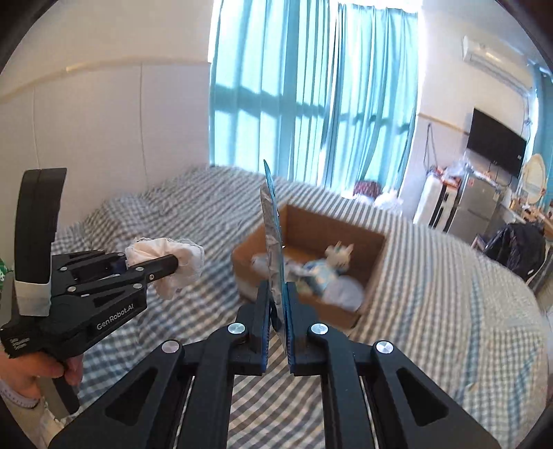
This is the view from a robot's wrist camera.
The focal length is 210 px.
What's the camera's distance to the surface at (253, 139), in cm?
120.5 cm.

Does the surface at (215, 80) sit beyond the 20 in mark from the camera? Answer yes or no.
Yes.

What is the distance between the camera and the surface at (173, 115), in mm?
661 mm.

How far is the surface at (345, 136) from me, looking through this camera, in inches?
81.0 in.

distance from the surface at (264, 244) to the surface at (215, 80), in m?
0.895 m.

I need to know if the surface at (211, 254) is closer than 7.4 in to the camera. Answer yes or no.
No.

